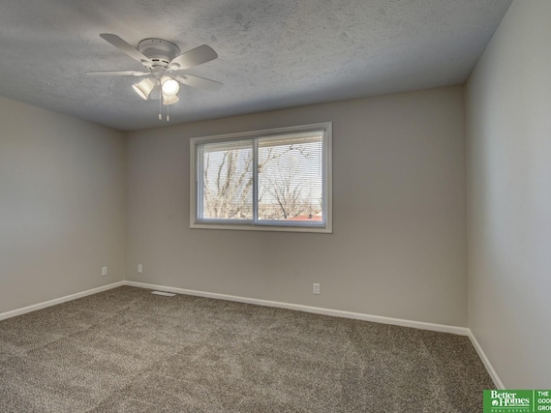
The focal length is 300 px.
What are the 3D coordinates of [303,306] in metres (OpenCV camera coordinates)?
(0.34, 1.21, 3.62)

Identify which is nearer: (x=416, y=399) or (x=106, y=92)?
(x=416, y=399)

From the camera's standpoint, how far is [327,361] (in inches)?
96.4

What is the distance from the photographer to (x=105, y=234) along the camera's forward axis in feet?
14.5

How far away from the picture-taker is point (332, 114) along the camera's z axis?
3.49m

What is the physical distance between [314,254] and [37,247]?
134 inches

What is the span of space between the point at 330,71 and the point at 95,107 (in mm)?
2875

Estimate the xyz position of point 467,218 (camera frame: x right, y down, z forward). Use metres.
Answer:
(1.86, 0.11, 2.96)

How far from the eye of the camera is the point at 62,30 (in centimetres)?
196

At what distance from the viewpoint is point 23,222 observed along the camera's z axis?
3383mm

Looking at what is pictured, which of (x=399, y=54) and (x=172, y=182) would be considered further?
(x=172, y=182)

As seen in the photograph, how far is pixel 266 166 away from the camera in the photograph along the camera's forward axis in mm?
3864

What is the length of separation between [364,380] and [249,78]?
274cm

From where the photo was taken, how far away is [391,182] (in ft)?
10.6

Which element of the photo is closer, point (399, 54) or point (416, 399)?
point (416, 399)

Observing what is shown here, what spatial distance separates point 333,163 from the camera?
347 centimetres

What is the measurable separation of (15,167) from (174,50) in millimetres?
2616

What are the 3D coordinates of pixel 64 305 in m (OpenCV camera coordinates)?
(-2.72, 1.27, 3.68)

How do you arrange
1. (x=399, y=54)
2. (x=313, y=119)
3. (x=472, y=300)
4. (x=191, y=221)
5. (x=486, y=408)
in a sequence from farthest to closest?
(x=191, y=221) > (x=313, y=119) > (x=472, y=300) > (x=399, y=54) > (x=486, y=408)

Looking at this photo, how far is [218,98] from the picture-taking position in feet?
10.9

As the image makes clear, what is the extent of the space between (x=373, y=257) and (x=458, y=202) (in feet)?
3.27

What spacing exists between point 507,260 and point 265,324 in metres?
2.22

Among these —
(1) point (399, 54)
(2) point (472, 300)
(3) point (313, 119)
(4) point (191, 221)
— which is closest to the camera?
(1) point (399, 54)
